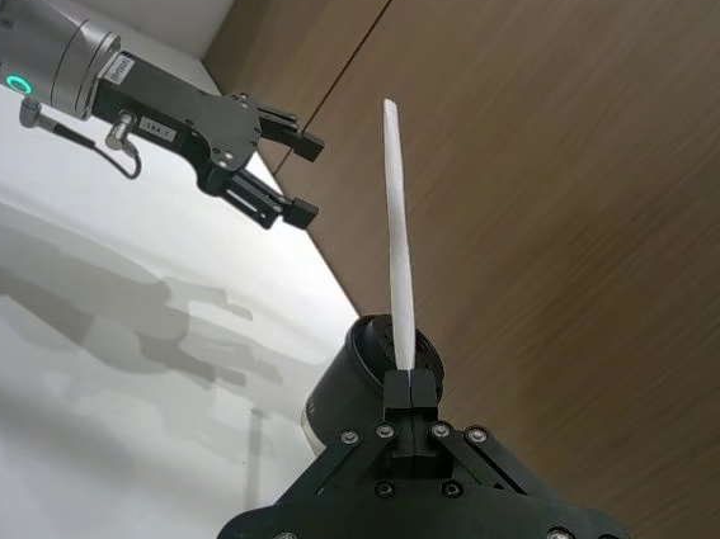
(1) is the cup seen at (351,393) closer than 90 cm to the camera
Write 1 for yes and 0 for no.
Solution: 1
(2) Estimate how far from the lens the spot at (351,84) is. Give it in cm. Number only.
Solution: 66.0
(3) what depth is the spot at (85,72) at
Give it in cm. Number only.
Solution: 28.5
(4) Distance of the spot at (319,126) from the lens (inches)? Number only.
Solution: 27.5
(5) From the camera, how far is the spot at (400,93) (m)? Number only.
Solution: 0.599
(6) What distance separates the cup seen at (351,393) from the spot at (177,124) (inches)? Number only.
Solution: 8.5
